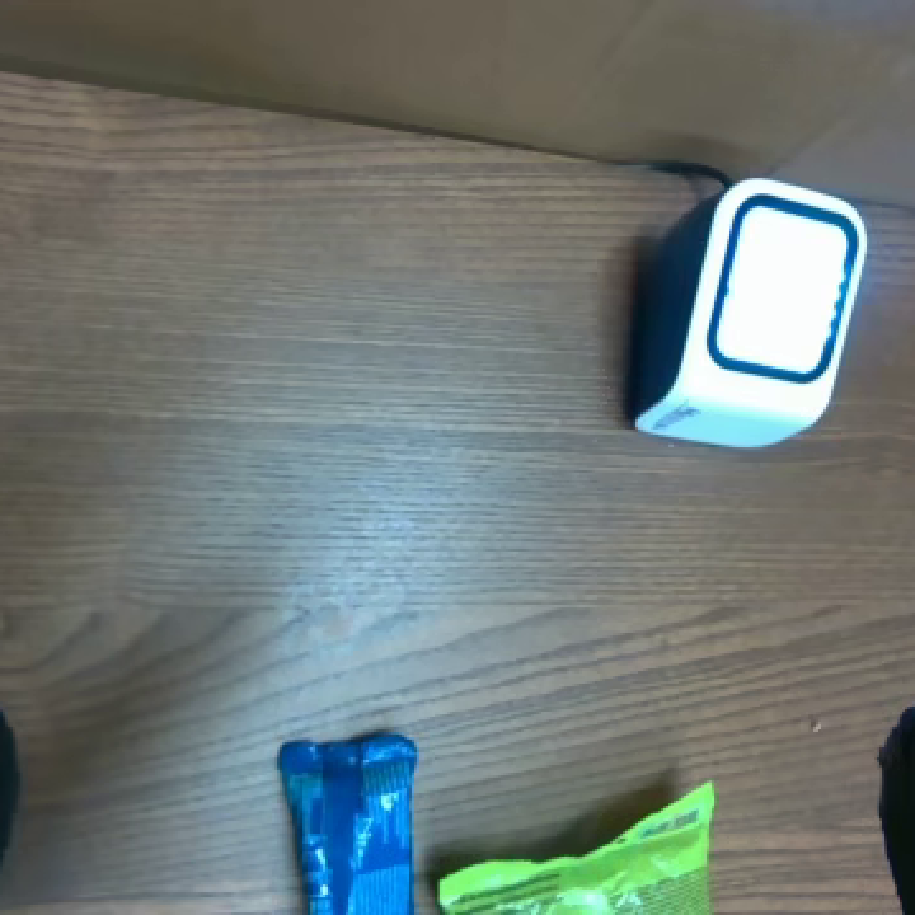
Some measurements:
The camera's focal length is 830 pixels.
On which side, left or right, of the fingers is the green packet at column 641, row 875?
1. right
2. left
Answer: 1
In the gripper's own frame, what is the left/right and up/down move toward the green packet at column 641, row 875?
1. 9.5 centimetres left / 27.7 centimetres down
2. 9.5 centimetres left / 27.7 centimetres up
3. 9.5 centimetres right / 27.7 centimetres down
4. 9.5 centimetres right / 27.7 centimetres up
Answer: 3
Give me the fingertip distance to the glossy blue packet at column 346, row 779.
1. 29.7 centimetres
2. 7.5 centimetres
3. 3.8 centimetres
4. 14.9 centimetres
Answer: 1
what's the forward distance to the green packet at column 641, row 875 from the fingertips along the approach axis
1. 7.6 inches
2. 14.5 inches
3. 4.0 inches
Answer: 1
